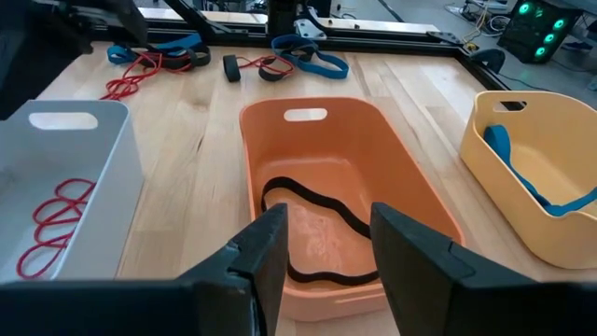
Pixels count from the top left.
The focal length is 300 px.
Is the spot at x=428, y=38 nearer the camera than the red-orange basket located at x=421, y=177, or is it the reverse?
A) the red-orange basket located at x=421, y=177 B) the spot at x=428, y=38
A
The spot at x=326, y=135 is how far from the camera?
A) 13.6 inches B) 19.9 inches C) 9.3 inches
A
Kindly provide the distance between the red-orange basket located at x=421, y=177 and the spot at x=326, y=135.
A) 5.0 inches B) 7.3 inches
A
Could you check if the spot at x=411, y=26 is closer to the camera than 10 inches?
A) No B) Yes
A
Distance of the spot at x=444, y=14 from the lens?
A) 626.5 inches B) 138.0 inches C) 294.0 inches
B
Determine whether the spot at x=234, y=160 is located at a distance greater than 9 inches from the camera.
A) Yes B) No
A
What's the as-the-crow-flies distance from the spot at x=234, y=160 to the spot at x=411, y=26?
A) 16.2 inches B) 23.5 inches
B
